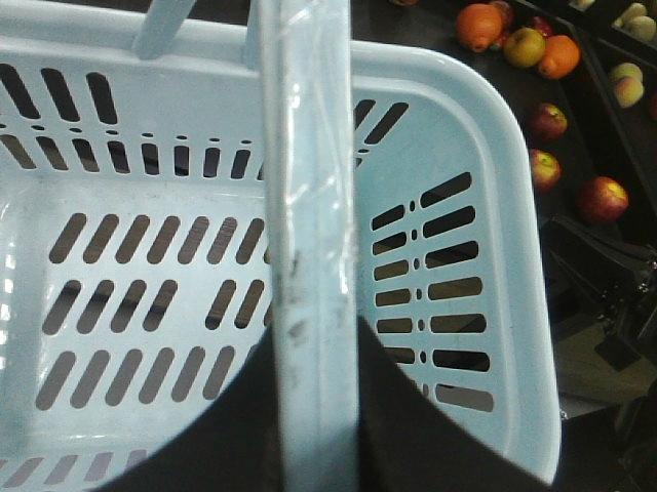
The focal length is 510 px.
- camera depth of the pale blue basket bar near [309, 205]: 8.0 cm
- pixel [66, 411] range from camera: 27.7 cm
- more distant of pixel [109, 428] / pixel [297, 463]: pixel [109, 428]
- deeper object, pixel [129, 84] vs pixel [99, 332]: pixel [99, 332]
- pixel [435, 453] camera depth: 6.5 cm
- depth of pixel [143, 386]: 29.0 cm
